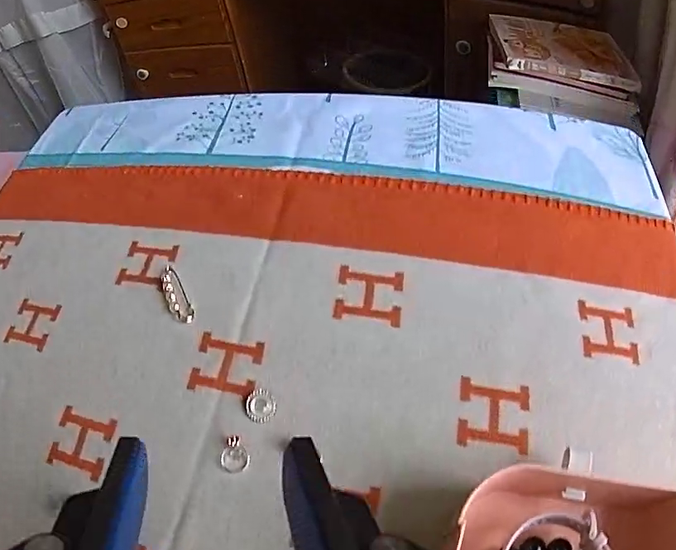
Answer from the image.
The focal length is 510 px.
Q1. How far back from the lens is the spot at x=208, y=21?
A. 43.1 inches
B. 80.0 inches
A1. A

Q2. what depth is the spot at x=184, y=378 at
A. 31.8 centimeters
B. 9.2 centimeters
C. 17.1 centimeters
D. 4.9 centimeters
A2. A

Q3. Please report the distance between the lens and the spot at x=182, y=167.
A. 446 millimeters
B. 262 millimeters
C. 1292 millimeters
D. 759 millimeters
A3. A

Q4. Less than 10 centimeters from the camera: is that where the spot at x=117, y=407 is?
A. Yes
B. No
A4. B

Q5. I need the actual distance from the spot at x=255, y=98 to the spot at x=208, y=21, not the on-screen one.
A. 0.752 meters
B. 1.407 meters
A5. A

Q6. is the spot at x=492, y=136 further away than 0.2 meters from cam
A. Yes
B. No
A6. A

